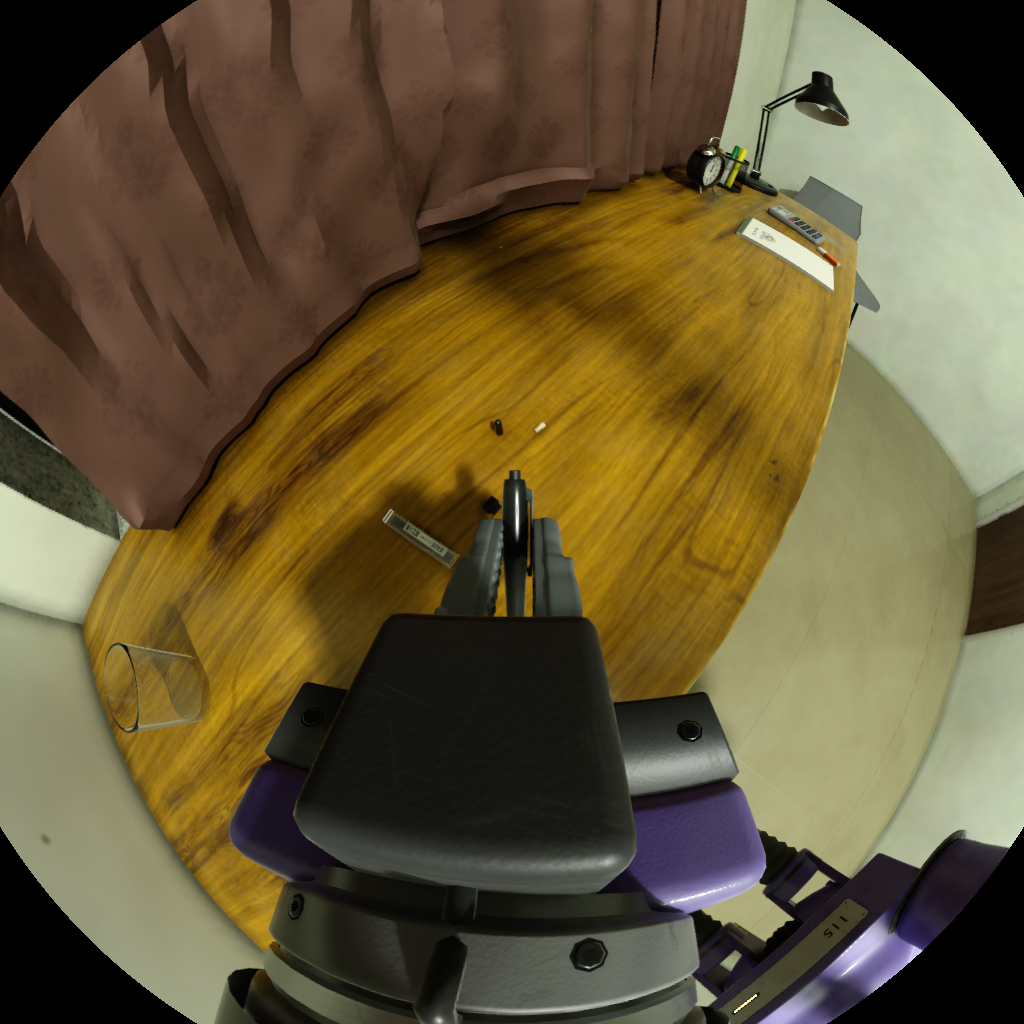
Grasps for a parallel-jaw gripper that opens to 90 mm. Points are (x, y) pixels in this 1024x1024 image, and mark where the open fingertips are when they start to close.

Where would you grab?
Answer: [[152, 638], [168, 736]]

